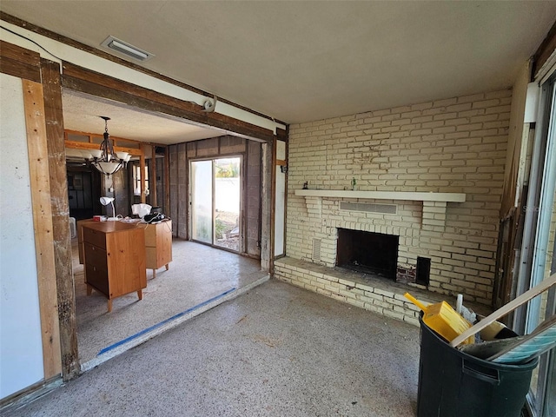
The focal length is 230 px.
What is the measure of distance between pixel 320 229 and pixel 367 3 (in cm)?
285

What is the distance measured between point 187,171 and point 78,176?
884 cm

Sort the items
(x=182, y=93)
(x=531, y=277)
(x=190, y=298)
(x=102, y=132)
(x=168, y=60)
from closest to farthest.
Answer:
(x=531, y=277)
(x=168, y=60)
(x=182, y=93)
(x=190, y=298)
(x=102, y=132)

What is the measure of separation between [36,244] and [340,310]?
9.85 ft

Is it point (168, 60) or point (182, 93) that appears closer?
point (168, 60)

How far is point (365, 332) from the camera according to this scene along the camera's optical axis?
251 cm

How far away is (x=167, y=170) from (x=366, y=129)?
535 cm

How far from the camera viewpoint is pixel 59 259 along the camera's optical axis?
5.59 ft

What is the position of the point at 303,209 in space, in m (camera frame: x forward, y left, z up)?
(3.92, -0.43, -0.02)

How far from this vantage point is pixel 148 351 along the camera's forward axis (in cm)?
213

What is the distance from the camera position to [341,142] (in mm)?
3461

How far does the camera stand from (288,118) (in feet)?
11.9

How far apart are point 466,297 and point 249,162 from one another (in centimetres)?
394

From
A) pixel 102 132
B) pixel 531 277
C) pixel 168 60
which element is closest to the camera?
pixel 531 277

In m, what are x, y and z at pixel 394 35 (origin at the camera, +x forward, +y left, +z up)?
(1.59, -0.80, 1.19)

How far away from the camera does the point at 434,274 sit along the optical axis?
2.83 metres

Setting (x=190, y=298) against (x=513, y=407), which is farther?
(x=190, y=298)

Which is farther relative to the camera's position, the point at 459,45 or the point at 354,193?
the point at 354,193

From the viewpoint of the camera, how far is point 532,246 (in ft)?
5.50

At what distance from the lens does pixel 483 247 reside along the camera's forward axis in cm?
256

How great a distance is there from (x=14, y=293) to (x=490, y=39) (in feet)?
12.0

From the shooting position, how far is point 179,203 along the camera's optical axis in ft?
20.4

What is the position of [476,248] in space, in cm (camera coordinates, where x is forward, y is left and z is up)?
(259, -222, -44)
